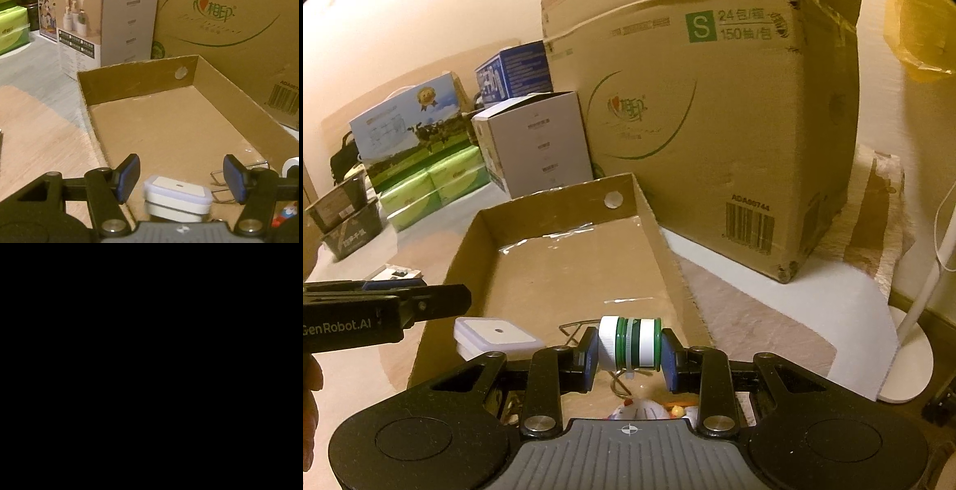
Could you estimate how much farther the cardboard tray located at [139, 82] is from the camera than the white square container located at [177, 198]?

178mm

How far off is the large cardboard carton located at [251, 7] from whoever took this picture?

291mm

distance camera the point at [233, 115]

345mm

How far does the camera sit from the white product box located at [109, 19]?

315mm

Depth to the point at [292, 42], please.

282mm

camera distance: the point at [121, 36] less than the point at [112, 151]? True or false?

false

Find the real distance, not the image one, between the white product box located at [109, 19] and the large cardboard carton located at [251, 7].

212mm

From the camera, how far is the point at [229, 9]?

313mm

